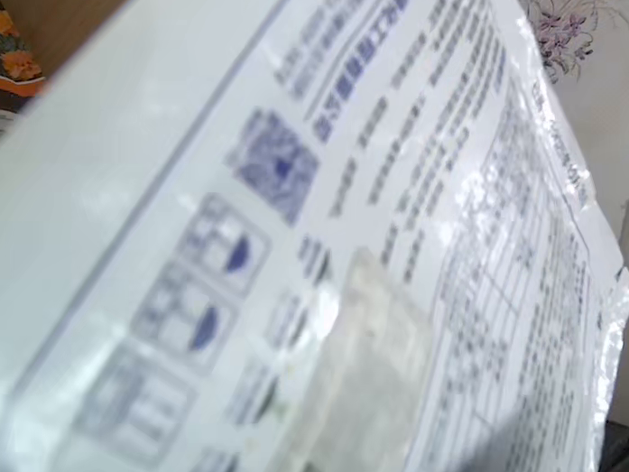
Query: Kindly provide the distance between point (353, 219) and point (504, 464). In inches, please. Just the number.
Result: 2.5
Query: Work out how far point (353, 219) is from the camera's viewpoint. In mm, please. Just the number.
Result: 74
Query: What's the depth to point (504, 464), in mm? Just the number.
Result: 113
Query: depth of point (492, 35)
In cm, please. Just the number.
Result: 9.5
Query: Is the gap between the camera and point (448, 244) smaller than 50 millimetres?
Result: No
